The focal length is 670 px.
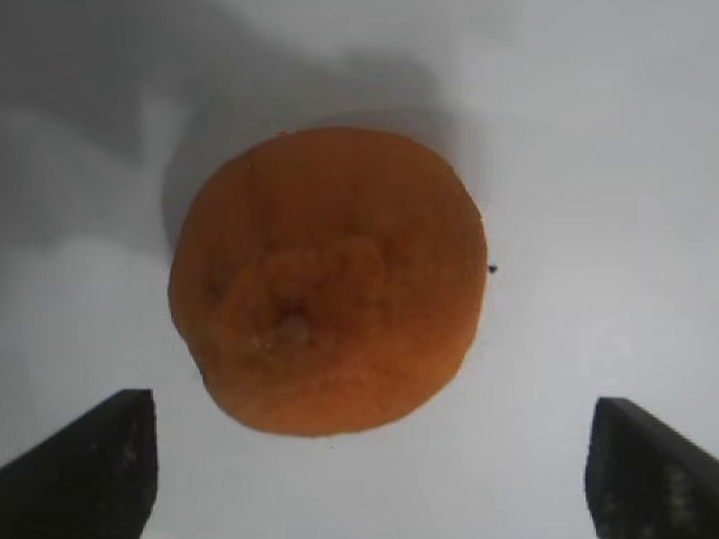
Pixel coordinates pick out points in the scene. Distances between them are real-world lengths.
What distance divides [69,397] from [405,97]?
0.405 feet

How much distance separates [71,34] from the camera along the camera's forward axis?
0.175 metres

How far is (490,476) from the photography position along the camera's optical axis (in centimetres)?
18.2

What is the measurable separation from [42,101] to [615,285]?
0.512ft

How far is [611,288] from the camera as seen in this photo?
0.171 metres

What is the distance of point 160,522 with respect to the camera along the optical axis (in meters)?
0.195

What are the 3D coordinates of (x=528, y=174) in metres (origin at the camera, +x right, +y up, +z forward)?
(0.043, 0.024, 0.168)

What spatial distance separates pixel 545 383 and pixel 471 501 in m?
0.039

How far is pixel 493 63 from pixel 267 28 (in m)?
0.057

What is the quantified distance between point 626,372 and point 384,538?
8.0cm

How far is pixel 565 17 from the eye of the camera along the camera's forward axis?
0.531ft

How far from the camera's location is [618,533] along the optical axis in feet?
0.357

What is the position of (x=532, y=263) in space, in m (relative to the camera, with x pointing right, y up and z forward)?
(0.045, 0.002, 0.172)

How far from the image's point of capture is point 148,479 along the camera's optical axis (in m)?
0.117

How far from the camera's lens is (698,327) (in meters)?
0.170

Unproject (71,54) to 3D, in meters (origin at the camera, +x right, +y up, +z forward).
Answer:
(-0.074, 0.056, 0.176)

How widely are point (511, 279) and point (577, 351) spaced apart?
2.5 centimetres

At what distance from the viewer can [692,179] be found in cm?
16.5
